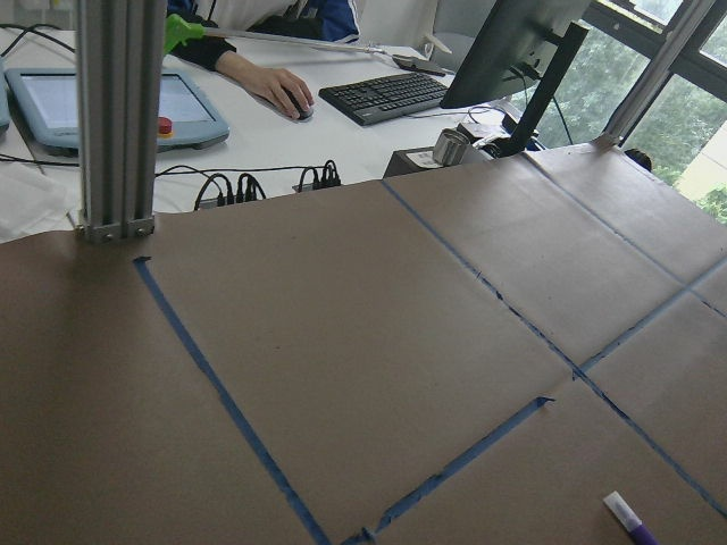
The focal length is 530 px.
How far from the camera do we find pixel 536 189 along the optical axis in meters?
0.99

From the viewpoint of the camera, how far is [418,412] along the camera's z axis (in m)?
0.52

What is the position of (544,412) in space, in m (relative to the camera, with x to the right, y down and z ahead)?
(0.198, 0.151, 0.580)

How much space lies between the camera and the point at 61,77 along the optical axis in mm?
864

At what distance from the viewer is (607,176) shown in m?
1.16

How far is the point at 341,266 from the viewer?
643mm

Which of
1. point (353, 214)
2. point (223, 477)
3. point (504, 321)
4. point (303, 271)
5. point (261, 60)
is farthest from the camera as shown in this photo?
point (261, 60)

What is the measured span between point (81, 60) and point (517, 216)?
0.68m

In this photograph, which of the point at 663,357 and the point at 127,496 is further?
the point at 663,357

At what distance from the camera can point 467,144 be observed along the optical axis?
989 mm

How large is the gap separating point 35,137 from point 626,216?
102.5 centimetres

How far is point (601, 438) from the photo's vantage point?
580mm

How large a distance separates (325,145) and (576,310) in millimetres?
570

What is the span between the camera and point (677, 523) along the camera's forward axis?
53.0 centimetres

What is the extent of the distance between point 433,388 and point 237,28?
1114mm

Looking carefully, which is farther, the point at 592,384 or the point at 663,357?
the point at 663,357

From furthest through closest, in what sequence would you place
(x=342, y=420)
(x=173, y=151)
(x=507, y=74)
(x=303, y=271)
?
(x=507, y=74), (x=173, y=151), (x=303, y=271), (x=342, y=420)

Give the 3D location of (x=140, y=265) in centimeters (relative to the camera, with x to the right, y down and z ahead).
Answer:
(-22.8, -1.1, 53.8)

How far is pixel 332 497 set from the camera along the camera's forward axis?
431 mm

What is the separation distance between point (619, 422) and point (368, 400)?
1.013ft

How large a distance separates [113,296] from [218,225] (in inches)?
6.28

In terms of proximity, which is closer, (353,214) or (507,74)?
(353,214)

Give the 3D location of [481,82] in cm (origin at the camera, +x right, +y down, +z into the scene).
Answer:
(23.3, -38.6, 105.5)
